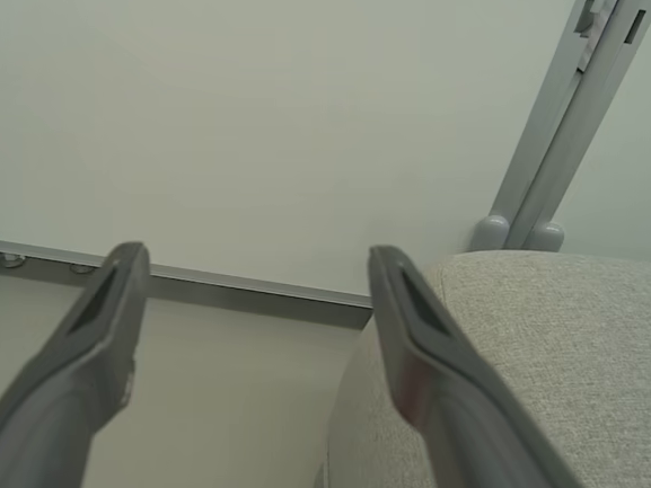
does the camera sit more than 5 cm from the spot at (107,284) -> Yes
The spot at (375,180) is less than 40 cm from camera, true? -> No
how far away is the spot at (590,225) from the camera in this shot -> 75.7 cm
